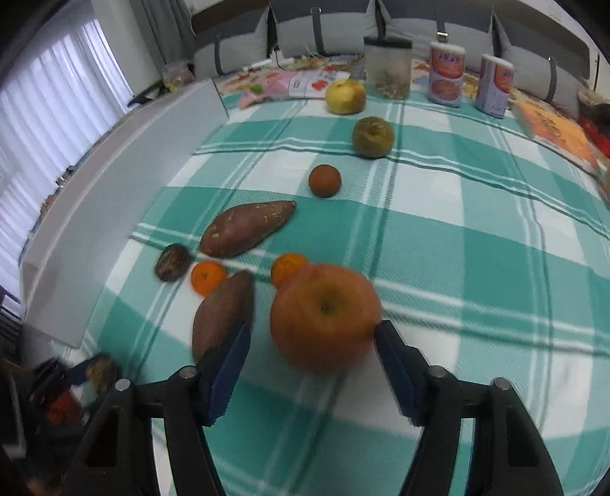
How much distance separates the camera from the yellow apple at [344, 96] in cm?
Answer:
30
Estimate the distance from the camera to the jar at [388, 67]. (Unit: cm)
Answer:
30
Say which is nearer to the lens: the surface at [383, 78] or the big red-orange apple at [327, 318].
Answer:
big red-orange apple at [327, 318]
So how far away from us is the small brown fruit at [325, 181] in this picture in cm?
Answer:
22
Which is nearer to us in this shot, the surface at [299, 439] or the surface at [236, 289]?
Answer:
surface at [299, 439]
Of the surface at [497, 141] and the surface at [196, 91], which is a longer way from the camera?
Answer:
surface at [196, 91]
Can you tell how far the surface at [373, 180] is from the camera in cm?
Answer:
23
